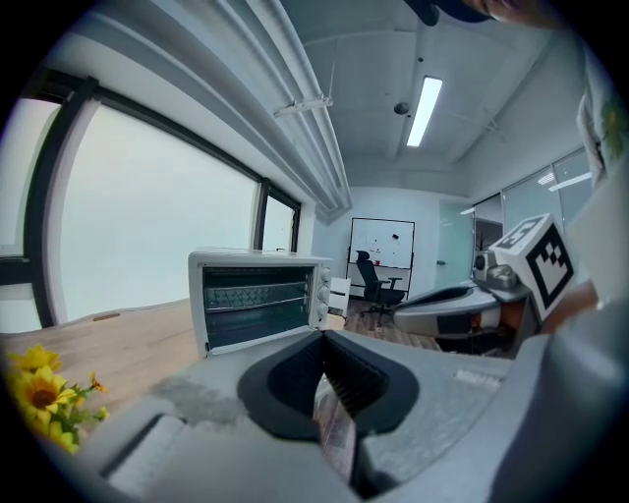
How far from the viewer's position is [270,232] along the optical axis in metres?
1.908

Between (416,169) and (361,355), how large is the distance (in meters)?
3.590

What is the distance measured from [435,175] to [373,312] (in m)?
2.979

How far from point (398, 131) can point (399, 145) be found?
52.3 cm

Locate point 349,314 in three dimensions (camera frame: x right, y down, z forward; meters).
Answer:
(0.553, 1.006, 2.349)

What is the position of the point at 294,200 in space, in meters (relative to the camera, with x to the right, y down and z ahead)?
(-0.348, -0.858, 2.263)

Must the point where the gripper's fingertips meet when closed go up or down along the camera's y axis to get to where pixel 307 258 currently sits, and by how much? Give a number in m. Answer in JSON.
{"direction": "up", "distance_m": 0.041}

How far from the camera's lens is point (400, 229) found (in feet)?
8.120

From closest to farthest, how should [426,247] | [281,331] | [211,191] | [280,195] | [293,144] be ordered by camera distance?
[281,331] < [211,191] < [293,144] < [280,195] < [426,247]

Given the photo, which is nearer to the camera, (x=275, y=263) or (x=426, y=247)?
(x=275, y=263)

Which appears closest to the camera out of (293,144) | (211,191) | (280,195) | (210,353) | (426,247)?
(210,353)

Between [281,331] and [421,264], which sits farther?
[421,264]

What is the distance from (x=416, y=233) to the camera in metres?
2.467

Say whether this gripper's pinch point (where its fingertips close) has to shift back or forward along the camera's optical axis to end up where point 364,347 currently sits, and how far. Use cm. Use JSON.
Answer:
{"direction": "back", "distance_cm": 3.5}

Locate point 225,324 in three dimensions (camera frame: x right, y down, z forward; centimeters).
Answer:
(-23.4, 18.1, 32.8)

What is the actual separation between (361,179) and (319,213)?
1.209 meters

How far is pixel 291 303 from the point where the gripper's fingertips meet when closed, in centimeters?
38.2

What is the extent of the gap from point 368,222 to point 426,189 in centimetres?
139.2

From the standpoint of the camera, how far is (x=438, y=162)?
2.255 metres

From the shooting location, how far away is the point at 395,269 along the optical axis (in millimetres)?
2525

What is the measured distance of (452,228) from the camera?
2.225 metres

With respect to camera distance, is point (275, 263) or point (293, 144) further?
point (293, 144)

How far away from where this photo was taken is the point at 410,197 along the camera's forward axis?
8.211 feet

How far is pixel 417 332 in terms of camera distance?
0.354 ft

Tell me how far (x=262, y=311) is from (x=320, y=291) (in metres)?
0.195

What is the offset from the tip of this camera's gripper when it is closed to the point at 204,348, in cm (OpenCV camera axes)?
(-27.1, 16.8, 15.8)

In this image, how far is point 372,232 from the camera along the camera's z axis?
2.658m
